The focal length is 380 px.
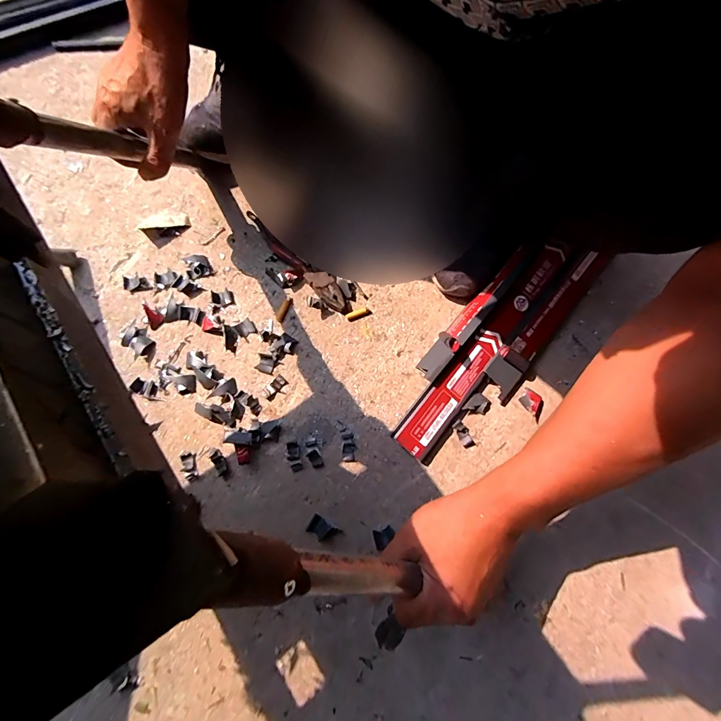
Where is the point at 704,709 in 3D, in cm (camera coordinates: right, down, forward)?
(35.5, 36.0, 39.1)

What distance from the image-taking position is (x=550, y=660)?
0.406 metres

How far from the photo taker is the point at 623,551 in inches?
17.41

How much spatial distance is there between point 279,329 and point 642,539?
0.519 m

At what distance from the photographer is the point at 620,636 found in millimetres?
412

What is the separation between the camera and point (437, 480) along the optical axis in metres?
0.465

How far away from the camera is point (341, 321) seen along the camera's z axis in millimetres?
525

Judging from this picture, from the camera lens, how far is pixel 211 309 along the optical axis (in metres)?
0.524

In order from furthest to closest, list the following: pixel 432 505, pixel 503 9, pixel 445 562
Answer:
pixel 432 505, pixel 445 562, pixel 503 9

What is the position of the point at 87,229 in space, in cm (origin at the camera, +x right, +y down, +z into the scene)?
(-39.9, -19.2, 55.3)

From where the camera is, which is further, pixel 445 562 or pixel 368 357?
pixel 368 357

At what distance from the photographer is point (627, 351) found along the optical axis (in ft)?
0.864

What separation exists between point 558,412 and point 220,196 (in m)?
0.539

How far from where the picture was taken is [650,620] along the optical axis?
41.8cm

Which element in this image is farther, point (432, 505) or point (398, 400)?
point (398, 400)

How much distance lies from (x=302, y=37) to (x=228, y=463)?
0.569 meters

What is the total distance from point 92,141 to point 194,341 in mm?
240

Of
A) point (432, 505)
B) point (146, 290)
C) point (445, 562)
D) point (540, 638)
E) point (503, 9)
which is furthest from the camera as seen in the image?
point (146, 290)

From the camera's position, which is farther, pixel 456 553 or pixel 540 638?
pixel 540 638

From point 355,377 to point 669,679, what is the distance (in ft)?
1.537

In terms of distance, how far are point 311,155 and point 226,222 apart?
162 millimetres

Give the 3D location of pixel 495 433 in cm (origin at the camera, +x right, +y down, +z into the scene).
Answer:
(17.2, 9.3, 48.2)

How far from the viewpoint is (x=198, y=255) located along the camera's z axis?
21.27 inches
